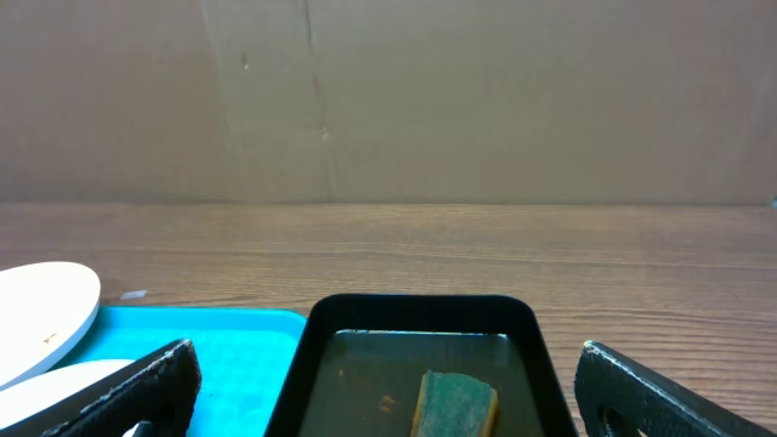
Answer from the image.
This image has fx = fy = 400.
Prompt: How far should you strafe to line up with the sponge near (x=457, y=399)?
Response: Seen from the wrist camera, the sponge near (x=457, y=399) is offset from the fingertips by 47 millimeters right.

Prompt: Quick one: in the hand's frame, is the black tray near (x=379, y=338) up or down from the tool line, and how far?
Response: The up/down move of the end effector in its own frame that lines it up with the black tray near (x=379, y=338) is 177 millimeters down.

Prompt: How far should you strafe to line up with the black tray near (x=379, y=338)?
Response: Seen from the wrist camera, the black tray near (x=379, y=338) is offset from the fingertips by 7 millimeters left.

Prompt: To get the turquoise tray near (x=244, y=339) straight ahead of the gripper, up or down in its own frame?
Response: In the gripper's frame, pointing straight at the turquoise tray near (x=244, y=339) requires the gripper to move down.

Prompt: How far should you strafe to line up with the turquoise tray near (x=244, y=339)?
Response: Seen from the wrist camera, the turquoise tray near (x=244, y=339) is offset from the fingertips by 132 millimeters left.

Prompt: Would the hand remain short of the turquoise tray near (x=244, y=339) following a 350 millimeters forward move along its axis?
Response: No.

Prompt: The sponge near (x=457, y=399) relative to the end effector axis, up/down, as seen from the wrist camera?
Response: In the gripper's frame, the sponge near (x=457, y=399) sits relative to its pointing line, up or down, at 149 millimeters down.

